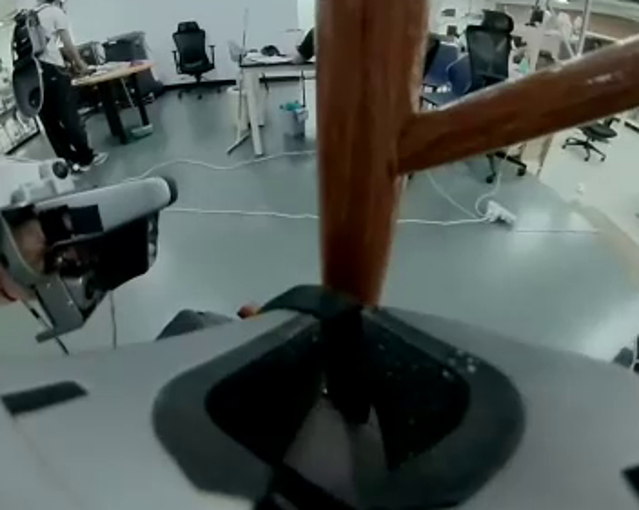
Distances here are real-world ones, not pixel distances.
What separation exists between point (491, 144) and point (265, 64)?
2.15m

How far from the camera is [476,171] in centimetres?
199.1

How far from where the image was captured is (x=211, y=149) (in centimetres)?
234.0

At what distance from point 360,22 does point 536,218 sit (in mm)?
2191

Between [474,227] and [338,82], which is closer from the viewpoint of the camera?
[338,82]

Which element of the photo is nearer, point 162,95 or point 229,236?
point 229,236

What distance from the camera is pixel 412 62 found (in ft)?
0.21

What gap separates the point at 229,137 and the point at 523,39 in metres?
2.95

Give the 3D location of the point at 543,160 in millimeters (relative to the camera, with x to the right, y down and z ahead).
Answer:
(2358, -843, 2238)

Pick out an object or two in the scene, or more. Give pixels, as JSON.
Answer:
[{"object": "black strap", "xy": [333, 374]}]

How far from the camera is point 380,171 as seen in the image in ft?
0.29

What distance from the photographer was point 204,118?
9.314 ft

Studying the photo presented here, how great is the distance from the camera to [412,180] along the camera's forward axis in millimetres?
1905

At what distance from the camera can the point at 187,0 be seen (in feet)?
9.00

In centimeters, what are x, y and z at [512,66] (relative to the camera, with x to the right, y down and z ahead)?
(172.7, -154.7, 168.1)

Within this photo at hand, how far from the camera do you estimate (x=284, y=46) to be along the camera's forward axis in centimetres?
190.0

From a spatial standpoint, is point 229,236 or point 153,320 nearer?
point 153,320

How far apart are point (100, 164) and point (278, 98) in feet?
7.47
